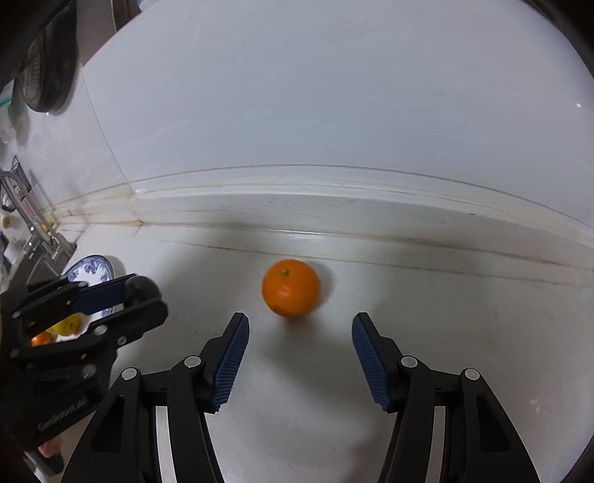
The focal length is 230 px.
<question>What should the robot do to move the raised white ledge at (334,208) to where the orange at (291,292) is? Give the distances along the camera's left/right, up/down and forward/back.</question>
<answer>left by 35 mm / down by 64 mm / back by 43 mm</answer>
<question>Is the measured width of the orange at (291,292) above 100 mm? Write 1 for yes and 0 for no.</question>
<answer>0</answer>
